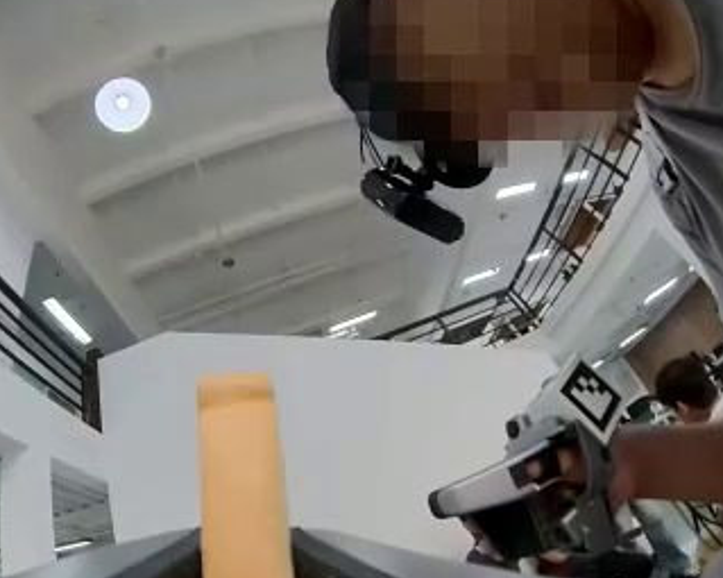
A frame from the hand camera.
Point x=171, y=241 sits 5.00 m from the camera.
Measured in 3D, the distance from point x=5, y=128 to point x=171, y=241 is 3.06 m.
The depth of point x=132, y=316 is 4.27 m.
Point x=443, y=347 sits 3.10 m from the camera.
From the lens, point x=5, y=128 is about 2.12 m away.
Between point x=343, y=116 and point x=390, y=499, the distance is 5.18 m.
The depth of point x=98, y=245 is 3.83 m.
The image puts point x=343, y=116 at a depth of 5.31 m.
